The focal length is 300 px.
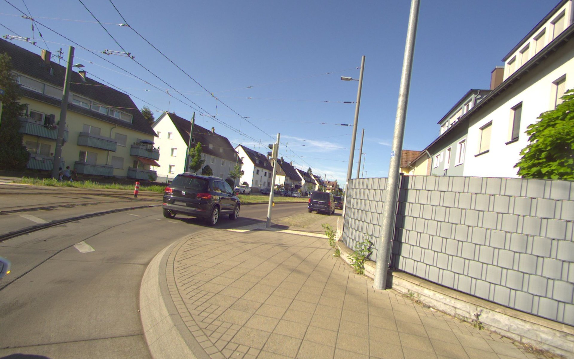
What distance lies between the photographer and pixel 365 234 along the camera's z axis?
5492 millimetres

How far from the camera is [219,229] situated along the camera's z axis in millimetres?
10035

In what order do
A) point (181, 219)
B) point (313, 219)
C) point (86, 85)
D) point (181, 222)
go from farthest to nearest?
point (86, 85), point (313, 219), point (181, 219), point (181, 222)

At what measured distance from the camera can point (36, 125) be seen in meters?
25.6

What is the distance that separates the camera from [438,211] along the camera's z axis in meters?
4.06

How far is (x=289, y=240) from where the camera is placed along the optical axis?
29.5 ft

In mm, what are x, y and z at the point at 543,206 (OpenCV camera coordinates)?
(2747, 197, 3180)

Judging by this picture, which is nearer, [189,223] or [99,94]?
[189,223]

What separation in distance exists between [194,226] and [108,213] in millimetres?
2818

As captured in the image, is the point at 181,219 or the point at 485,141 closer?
the point at 181,219

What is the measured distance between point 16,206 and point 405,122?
10491mm

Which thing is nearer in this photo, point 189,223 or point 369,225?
point 369,225

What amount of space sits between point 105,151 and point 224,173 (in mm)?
29966

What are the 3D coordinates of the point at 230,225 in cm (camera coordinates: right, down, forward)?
(-221, 140, 1119)

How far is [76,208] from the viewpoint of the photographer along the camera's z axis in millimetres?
9657

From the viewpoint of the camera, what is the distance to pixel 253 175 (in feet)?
256

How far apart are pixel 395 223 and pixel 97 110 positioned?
3773 centimetres

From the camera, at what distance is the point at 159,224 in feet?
29.7

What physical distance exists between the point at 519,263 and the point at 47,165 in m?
34.1

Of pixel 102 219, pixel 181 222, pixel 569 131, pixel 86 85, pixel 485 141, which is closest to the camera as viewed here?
pixel 569 131

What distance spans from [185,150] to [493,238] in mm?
50338

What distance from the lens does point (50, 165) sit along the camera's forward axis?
27098mm

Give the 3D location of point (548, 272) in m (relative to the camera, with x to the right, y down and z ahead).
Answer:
(2.73, 0.86, 3.10)
